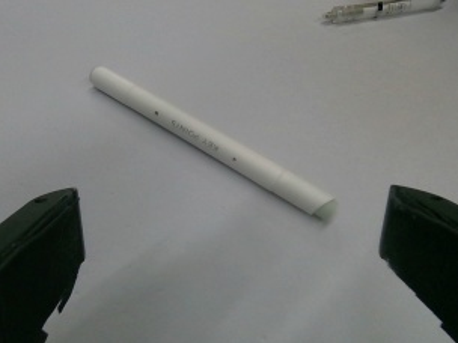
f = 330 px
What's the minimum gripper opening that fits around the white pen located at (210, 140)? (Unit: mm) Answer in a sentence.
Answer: The width across the white pen located at (210, 140) works out to 13 millimeters.
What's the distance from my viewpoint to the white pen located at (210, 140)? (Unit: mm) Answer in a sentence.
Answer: From where the picture was taken, the white pen located at (210, 140) is about 161 millimeters away.
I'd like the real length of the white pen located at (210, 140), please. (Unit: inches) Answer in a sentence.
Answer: The span of the white pen located at (210, 140) along its longest direction is 5.7 inches.
